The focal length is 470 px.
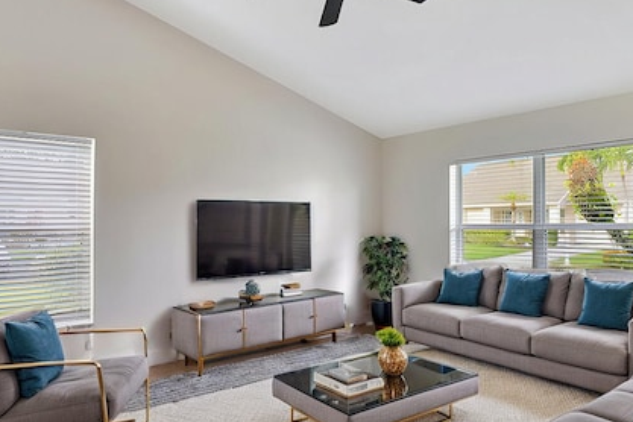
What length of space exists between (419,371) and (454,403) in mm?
348

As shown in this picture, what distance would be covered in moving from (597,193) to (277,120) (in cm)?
332

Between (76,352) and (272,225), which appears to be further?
(272,225)

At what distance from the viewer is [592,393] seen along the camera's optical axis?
12.2 ft

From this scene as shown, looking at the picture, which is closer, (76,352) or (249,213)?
(76,352)

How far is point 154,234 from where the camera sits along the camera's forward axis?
4.42m

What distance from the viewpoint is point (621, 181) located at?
461 cm

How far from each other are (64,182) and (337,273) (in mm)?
3312

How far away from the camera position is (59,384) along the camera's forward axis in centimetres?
256

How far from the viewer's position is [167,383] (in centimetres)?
386

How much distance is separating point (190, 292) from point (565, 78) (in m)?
3.98

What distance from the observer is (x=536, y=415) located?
332 cm

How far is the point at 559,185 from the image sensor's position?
5034 mm

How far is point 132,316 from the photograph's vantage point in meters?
4.24

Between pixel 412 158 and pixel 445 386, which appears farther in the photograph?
pixel 412 158

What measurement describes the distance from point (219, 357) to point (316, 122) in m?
2.99

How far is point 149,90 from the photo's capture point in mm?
4480

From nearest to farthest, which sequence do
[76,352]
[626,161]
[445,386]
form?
[445,386] → [76,352] → [626,161]

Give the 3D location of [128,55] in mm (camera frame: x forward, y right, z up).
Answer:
(4368, -1752, 1434)

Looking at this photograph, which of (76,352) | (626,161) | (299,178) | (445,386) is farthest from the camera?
(299,178)

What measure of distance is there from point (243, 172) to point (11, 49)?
2.34 m

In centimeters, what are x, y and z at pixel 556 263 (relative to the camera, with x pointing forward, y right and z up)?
(504, 244, -55)

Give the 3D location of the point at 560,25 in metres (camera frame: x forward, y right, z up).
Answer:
(3.72, 1.78, 1.35)
